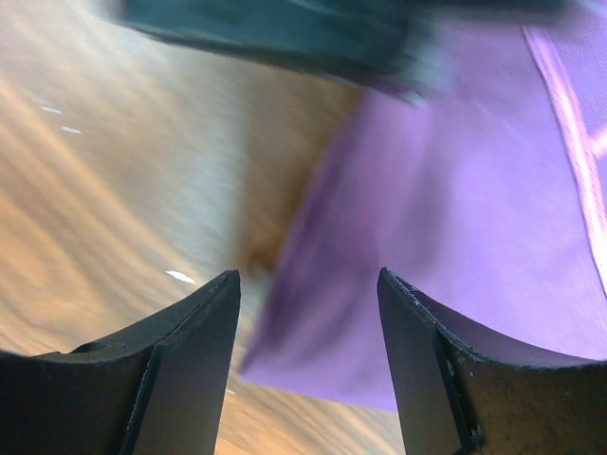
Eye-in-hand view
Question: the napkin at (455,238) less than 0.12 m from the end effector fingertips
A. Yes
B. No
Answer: A. Yes

